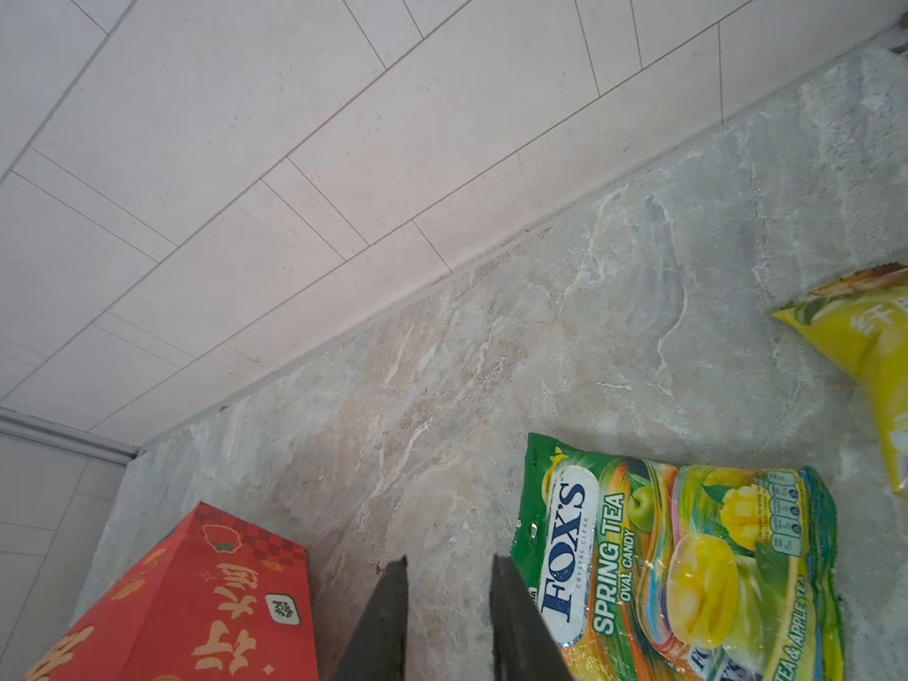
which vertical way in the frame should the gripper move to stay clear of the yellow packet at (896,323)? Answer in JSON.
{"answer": "down"}
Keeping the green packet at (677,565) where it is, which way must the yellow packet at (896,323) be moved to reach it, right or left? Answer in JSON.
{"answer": "left"}
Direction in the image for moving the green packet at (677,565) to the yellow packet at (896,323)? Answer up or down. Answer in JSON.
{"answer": "up"}
